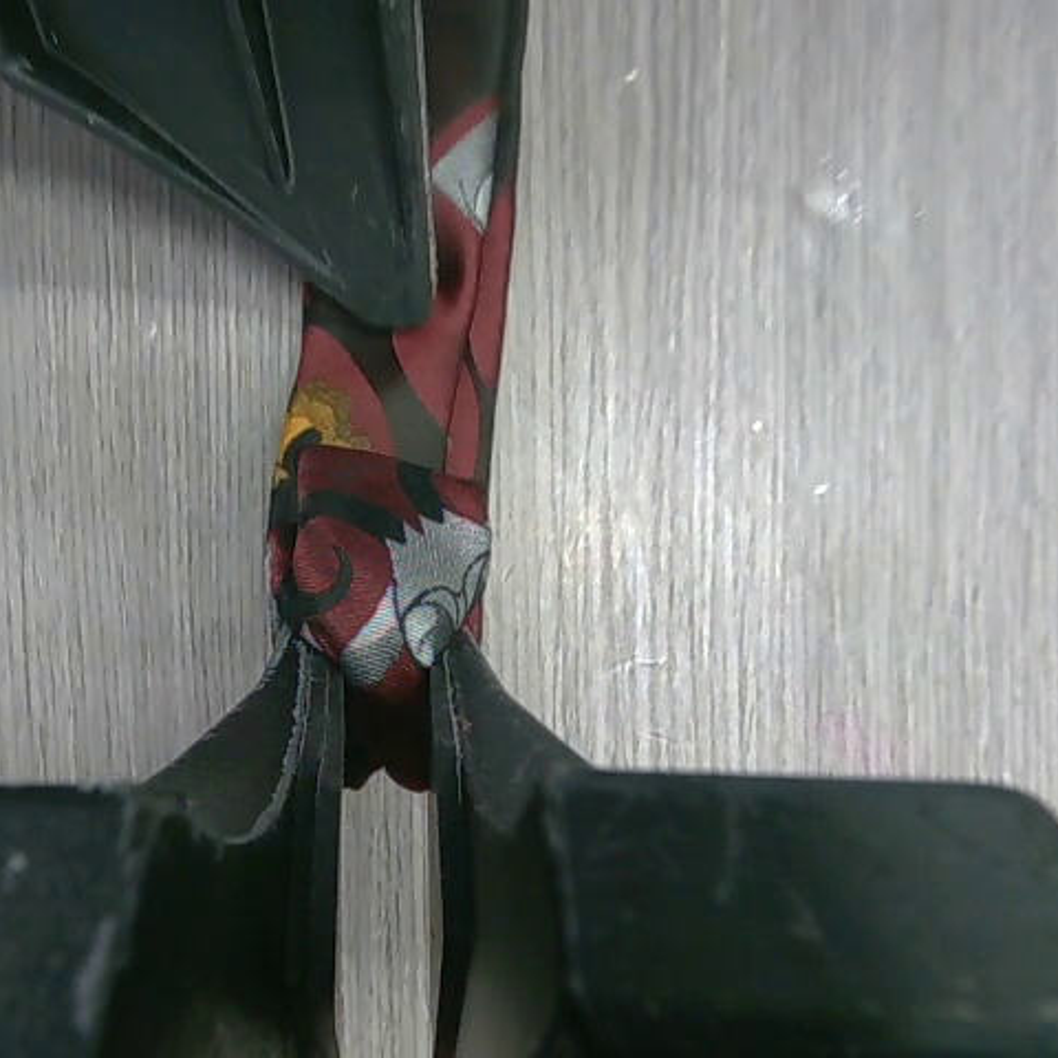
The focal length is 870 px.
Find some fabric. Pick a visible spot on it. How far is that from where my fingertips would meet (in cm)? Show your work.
Where the fingertips would meet: pixel (385, 640), depth ≈ 14.9 cm
Fabric: pixel (375, 534), depth ≈ 12.4 cm
Ahead = object depth - fingertip depth = 12.4 - 14.9 = -2.5 cm
Right of the fingertips ≈ -0.1 cm
Down from the fingertips ≈ -1.8 cm
Total distance = sqrt(ahead^2 + right^2 + down^2) = sqrt((-2.5)^2 + (-0.1)^2 + (-1.8)^2) = 3.1 cm
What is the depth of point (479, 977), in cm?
6.3
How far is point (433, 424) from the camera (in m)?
0.164
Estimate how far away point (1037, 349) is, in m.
0.175
